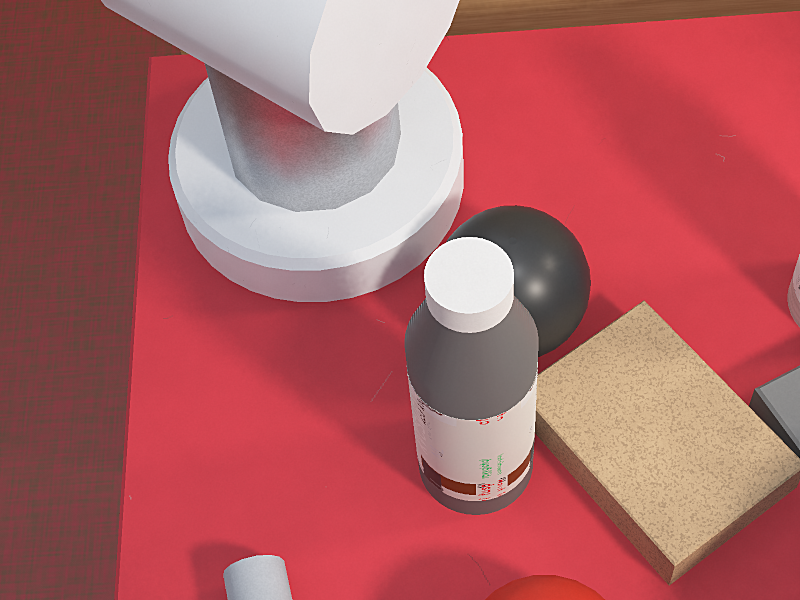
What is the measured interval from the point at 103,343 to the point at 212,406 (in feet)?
3.227

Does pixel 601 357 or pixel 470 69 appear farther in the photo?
pixel 470 69

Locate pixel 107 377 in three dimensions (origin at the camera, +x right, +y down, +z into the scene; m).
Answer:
(-0.317, 0.084, 1.562)

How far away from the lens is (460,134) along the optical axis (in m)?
0.659

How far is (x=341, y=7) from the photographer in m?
0.501

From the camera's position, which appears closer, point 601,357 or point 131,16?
point 131,16

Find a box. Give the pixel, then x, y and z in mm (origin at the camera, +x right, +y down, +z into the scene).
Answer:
(660, 441), at (106, 57, 584)

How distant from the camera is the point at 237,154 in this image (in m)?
0.626

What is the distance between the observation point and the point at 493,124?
701mm

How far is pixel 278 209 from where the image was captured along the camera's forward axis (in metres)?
0.640

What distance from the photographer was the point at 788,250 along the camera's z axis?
65.4cm

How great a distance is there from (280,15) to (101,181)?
123.7 centimetres

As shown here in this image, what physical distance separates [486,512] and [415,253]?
0.124 metres

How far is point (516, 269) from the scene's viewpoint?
1.910 feet

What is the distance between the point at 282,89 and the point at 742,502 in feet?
0.792

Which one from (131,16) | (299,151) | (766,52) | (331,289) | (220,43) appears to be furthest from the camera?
(766,52)

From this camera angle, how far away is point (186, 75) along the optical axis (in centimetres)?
72.8

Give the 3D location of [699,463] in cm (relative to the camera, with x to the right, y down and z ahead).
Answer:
(12.0, 6.6, 57.8)
